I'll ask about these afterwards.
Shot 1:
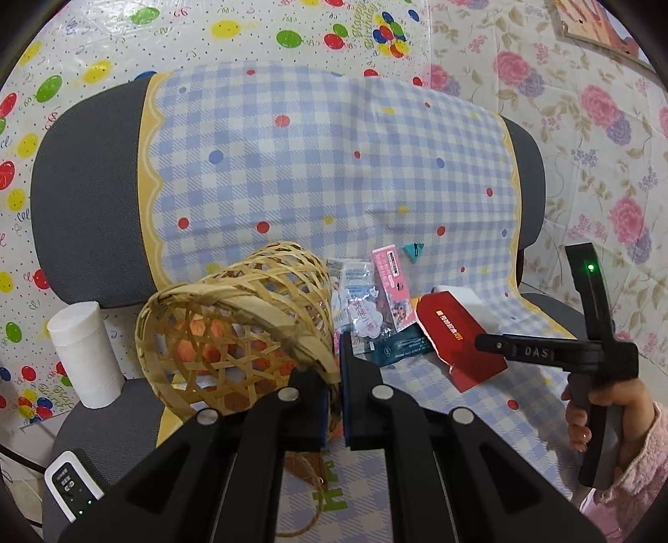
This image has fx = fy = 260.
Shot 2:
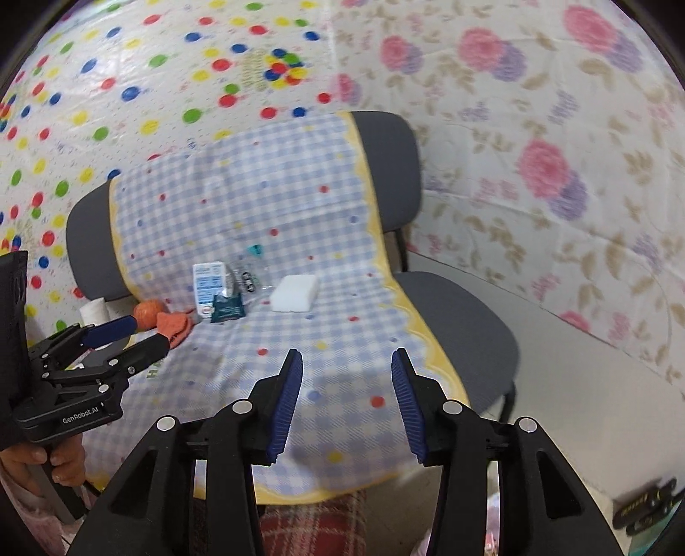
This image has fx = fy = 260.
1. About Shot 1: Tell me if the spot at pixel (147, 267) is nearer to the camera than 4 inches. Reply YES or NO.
NO.
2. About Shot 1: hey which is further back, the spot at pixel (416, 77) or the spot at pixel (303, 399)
The spot at pixel (416, 77).
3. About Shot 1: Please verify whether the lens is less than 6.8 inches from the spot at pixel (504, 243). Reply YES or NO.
NO.
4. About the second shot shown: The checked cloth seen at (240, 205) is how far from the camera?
About 18.5 inches.
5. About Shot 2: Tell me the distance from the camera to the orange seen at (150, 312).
About 17.8 inches.
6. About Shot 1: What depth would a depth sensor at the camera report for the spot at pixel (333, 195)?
About 10.5 inches.
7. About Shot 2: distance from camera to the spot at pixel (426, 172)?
About 22.8 inches.
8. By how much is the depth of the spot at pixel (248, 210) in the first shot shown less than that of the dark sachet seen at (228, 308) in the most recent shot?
8.0 inches.
